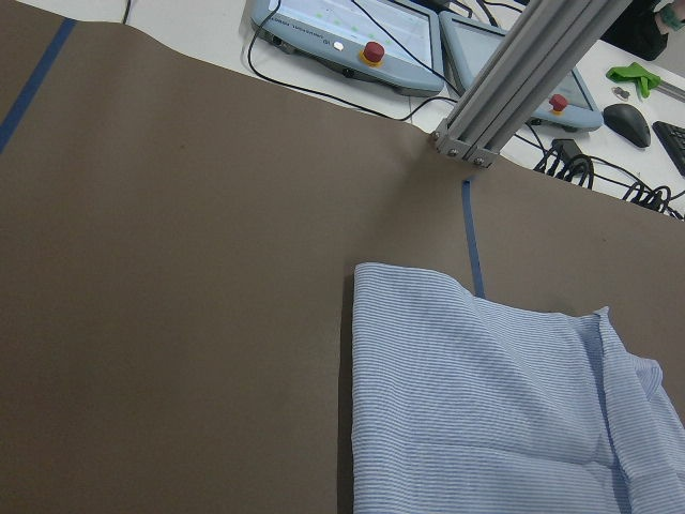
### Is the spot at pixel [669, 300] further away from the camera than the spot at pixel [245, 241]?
Yes.

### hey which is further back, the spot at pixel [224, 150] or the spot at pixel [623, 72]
The spot at pixel [623, 72].

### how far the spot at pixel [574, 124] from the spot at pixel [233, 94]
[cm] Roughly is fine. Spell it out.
Sixty-three centimetres.

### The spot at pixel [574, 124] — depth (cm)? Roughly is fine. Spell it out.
Eighty-five centimetres.

